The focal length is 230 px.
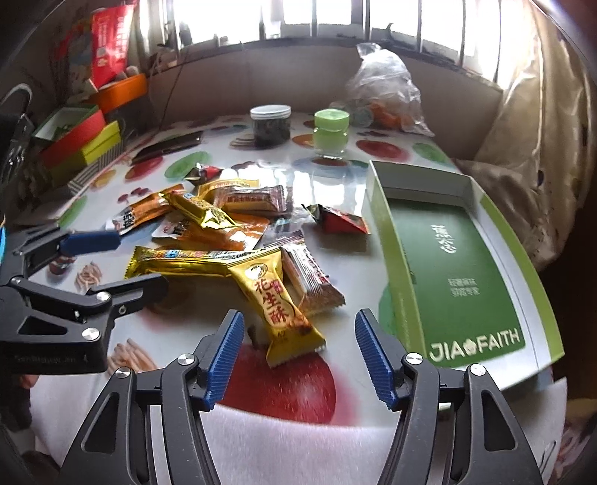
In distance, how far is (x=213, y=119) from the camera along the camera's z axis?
1.735 feet

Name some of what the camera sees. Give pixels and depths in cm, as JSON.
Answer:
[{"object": "white lid", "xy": [270, 112], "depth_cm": 32.0}, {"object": "green jar", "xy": [330, 132], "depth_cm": 30.0}, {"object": "yellow peanut-candy packet", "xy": [279, 310], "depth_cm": 13.7}, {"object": "brown wafer packet", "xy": [313, 284], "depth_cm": 15.4}, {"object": "open green box", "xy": [455, 261], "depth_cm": 18.0}]

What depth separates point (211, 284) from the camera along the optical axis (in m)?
0.18

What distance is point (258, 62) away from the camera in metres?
0.46

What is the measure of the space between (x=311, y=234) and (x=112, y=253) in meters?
0.23

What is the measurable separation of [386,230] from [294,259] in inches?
3.21

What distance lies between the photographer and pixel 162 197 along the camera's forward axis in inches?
9.38

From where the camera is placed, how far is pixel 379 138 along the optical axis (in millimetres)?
390

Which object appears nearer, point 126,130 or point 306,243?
point 306,243

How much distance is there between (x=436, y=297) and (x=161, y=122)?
0.81 metres

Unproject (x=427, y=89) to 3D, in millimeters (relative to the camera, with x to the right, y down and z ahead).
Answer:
(357, -450, 432)

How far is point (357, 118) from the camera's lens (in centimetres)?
43.6

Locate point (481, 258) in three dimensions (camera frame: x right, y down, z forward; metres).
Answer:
(0.189, 0.005, 0.180)

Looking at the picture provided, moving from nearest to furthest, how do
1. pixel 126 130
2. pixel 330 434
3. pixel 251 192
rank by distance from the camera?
pixel 330 434
pixel 251 192
pixel 126 130

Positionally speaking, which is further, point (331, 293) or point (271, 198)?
point (271, 198)

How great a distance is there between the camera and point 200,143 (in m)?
0.40

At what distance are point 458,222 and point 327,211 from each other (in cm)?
16.1

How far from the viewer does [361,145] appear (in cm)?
35.9
